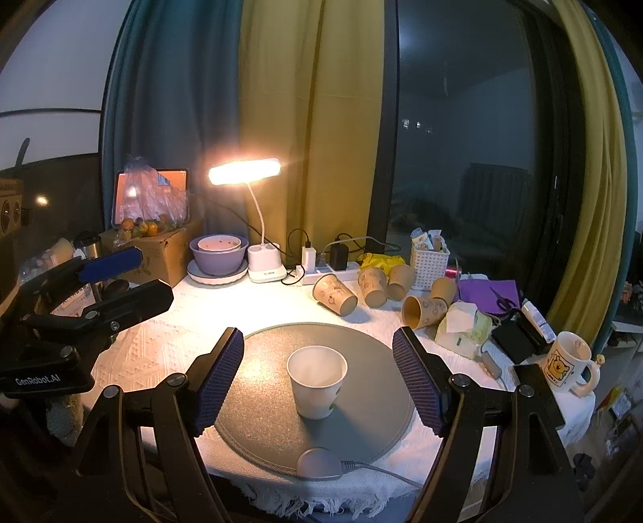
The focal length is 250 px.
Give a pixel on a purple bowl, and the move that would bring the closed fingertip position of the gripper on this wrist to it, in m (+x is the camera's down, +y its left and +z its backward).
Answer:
(218,257), offset (-0.051, 0.251, -0.453)

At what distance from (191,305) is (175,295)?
0.217 feet

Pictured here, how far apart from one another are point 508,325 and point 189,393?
1.919 ft

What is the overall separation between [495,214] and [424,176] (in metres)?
0.398

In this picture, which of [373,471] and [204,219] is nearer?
[373,471]

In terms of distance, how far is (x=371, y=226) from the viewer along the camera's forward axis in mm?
729

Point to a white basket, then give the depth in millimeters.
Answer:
(429, 263), 610 millimeters

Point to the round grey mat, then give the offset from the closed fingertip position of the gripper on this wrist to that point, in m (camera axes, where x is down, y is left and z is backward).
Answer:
[257, 362], offset (0.125, 0.102, -0.245)

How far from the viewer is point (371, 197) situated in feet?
2.268

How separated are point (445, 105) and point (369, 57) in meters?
0.337

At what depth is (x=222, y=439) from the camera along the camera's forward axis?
0.235m

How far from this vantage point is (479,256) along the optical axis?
0.853 meters

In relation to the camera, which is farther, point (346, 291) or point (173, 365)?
point (346, 291)

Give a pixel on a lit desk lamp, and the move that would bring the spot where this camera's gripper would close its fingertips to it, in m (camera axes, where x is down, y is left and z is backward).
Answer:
(243, 172), offset (-0.225, 0.158, -0.344)

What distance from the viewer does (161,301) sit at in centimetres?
11.2

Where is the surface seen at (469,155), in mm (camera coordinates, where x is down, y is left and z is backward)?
(-378, -527, -687)

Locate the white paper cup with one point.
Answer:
(317, 381)

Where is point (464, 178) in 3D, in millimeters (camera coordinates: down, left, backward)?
(-295, -507, -718)

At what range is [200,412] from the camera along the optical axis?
0.208 feet

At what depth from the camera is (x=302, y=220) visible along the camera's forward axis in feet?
2.245

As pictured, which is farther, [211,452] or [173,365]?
[173,365]

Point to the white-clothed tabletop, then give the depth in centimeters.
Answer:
[160,354], 34.7 centimeters

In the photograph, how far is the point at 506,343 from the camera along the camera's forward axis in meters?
0.379
